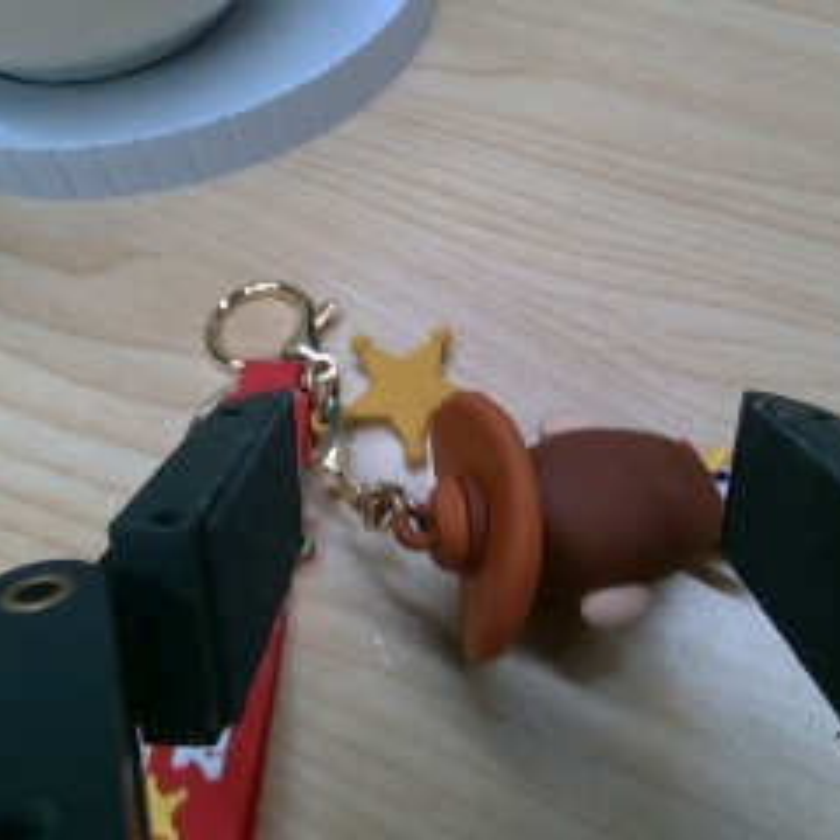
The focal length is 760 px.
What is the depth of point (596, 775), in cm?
11.6
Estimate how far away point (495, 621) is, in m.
0.103
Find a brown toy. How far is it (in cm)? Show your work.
Pixel: (565, 519)
Opposite edges: (410, 511), (673, 571)
Apparent size = sqrt((673 - 410)^2 + (571 - 511)^2) = 270 px
Real size ≈ 4.1 cm
Distance = focal length * real size / apparent size = 760 * 4.1 / 270 = 11.5 cm
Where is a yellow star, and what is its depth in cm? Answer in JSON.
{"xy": [411, 386], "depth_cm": 15.0}
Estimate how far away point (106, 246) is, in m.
0.176
